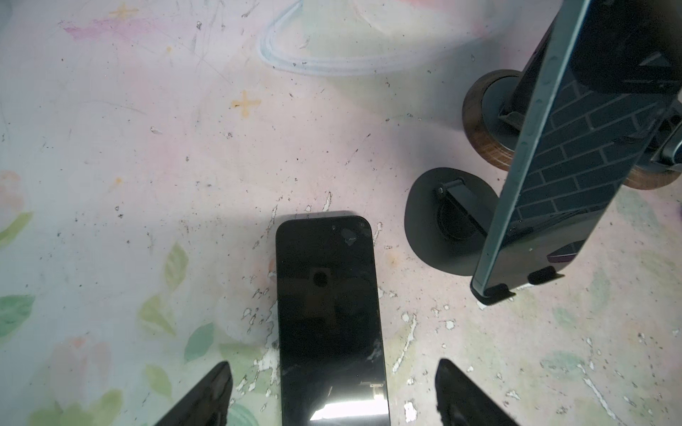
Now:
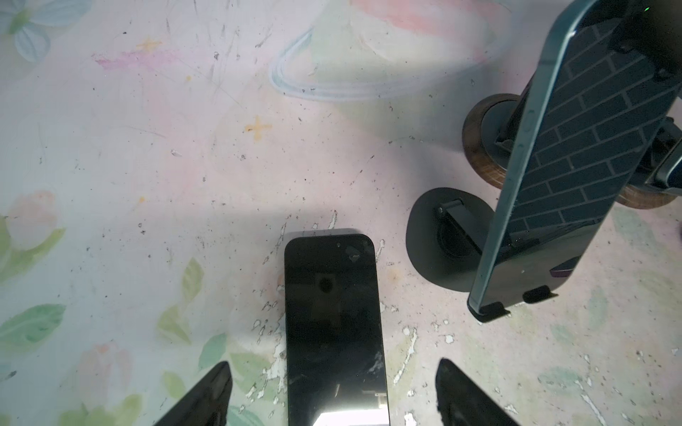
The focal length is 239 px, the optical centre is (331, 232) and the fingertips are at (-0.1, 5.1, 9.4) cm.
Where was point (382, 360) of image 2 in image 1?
[380, 348]
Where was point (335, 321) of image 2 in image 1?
[331, 309]
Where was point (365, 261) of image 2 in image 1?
[362, 245]
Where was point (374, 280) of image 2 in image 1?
[372, 265]
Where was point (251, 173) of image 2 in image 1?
[238, 152]
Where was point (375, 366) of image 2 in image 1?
[374, 354]
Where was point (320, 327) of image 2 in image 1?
[314, 315]
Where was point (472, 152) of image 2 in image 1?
[474, 129]
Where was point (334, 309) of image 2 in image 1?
[329, 297]
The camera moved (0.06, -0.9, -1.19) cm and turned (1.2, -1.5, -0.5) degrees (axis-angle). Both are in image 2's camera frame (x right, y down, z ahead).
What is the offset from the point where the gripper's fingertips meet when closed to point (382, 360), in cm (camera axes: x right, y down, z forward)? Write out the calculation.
In image 1: (380, 348)
Lens distortion: small
Without the rotation = (380, 348) rotated by (-1.2, 1.5, 0.5) degrees = (386, 355)
Shift in y = 355 − 360 = -5 px, too small to triangulate
Depth ≈ 17.6 cm
Right of the camera ≈ 3.7 cm
Down from the camera ≈ 8.8 cm
From the fingertips = (right, down, depth) − fingertips = (3.7, 8.8, 17.6) − (-0.1, 5.1, 9.4) = (3.8, 3.7, 8.2) cm
Between the fingers? no
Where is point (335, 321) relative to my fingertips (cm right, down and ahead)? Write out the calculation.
In image 1: (331, 309)
Lens distortion: small
Without the rotation = (331, 309) rotated by (-1.2, 1.5, 0.5) degrees = (337, 315)
Shift in y = 315 − 321 = -6 px, too small to triangulate
Depth ≈ 18.0 cm
Right of the camera ≈ 0.3 cm
Down from the camera ≈ 6.2 cm
From the fingertips = (right, down, depth) − fingertips = (0.3, 6.2, 18.0) − (-0.1, 5.1, 9.4) = (0.4, 1.1, 8.6) cm
Between the fingers? no
